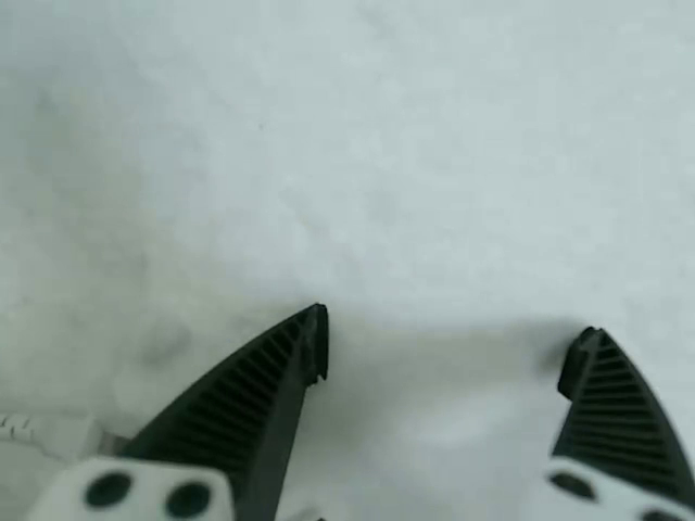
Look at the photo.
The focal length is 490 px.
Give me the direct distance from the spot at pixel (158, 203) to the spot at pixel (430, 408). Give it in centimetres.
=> approx 8.7 cm
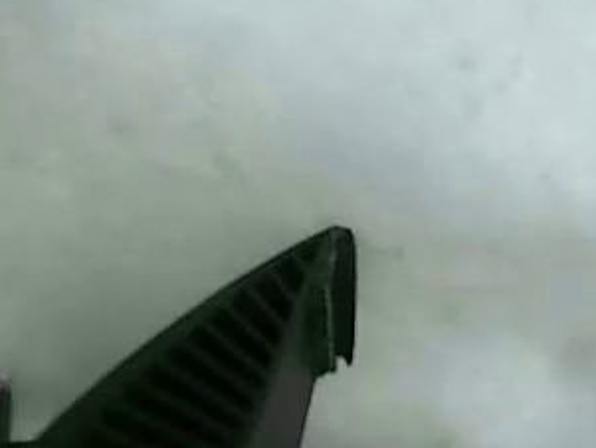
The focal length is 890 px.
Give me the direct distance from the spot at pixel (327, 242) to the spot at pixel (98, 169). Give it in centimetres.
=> approx 3.4 cm
